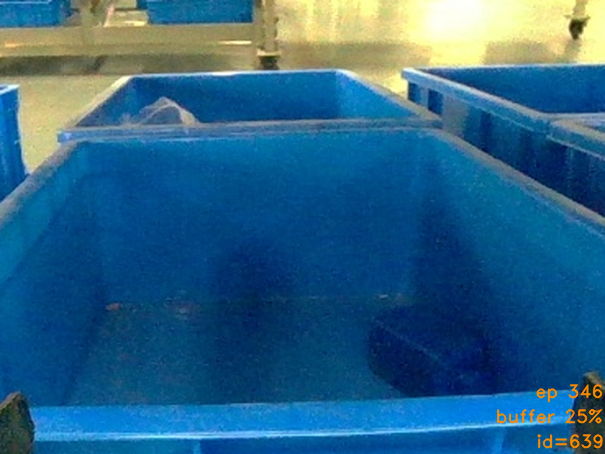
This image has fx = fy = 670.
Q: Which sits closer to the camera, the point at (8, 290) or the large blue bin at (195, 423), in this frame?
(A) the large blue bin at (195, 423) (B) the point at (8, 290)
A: A
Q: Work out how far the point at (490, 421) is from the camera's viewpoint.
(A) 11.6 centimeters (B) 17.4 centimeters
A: B
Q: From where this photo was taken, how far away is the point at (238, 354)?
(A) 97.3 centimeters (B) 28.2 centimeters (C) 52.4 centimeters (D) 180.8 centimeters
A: C
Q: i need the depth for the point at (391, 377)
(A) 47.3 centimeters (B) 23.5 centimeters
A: A
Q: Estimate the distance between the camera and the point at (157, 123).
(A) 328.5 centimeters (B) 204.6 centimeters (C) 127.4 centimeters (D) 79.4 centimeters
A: D
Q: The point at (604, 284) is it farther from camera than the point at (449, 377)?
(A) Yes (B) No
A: B
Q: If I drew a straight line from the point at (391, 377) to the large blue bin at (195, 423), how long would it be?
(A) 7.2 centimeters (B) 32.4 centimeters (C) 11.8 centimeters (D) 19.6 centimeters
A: B
